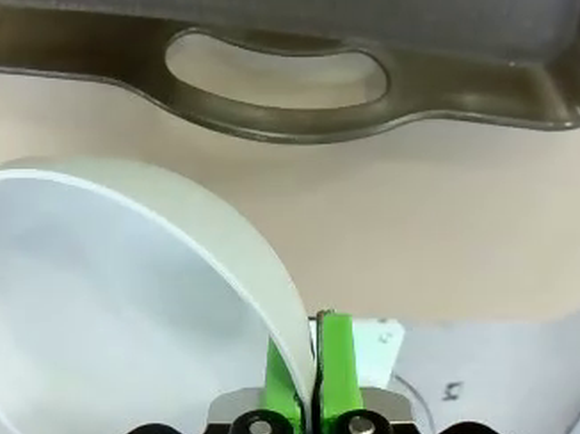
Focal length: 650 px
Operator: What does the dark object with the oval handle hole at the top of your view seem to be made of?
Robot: It seems to be made of dark metal, with a slightly shiny surface.
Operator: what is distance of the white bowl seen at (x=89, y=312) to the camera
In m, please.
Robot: 0.168 meters.
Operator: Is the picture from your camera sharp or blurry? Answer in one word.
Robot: Blurry
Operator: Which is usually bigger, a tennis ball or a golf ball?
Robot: A tennis ball is usually bigger than a golf ball.
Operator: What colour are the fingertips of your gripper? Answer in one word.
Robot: Green
